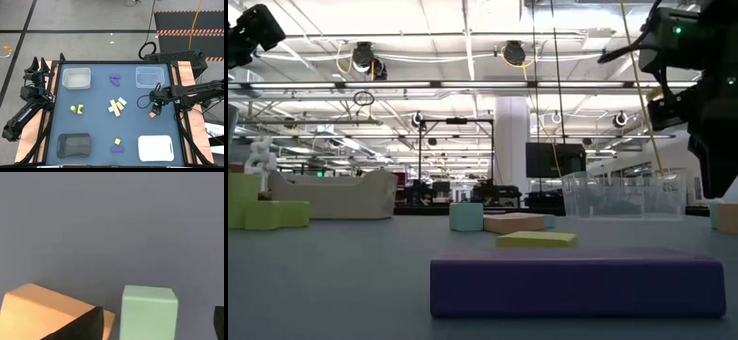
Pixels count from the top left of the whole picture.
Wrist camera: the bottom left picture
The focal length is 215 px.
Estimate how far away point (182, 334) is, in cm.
14.5
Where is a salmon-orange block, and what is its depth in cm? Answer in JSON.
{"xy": [44, 322], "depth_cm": 11.6}
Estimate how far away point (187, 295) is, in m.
0.140
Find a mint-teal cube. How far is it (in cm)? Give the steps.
Location: (149, 317)
Endpoints: (120, 315), (176, 319)
Size in the image = √((176 - 120)² + (319 - 315)²) = 56 px
Physical size ≈ 2.9 cm
Depth = focal length · physical size / size in the image = 215 · 2.9 / 56 = 11.1 cm
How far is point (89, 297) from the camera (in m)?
0.142
